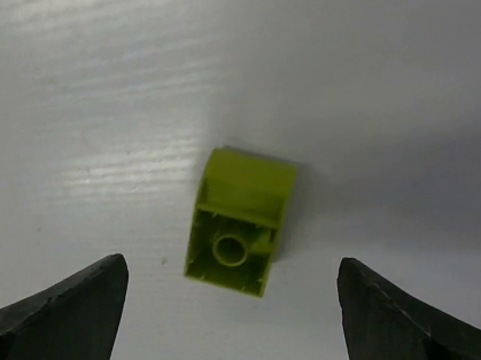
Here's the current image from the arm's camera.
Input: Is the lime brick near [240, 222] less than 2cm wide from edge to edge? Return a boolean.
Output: false
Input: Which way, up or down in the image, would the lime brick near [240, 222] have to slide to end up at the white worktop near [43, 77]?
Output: up
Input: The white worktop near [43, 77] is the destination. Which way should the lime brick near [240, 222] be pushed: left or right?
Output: left
